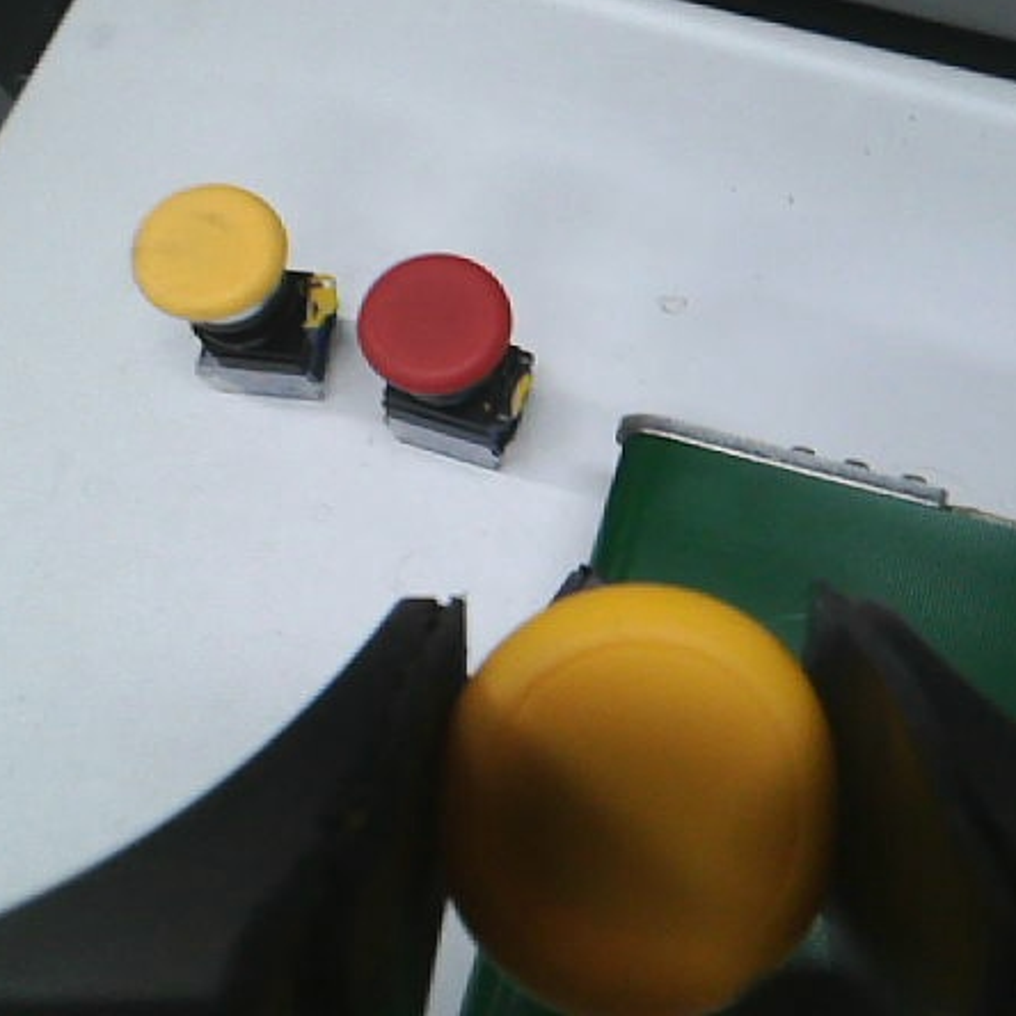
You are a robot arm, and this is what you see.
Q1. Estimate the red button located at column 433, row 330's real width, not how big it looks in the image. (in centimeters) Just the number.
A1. 3.7

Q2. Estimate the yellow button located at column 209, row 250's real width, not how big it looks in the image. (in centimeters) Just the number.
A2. 3.6

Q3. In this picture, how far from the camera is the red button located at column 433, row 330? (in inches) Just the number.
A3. 10.8

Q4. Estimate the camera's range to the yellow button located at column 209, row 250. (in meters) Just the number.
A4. 0.281

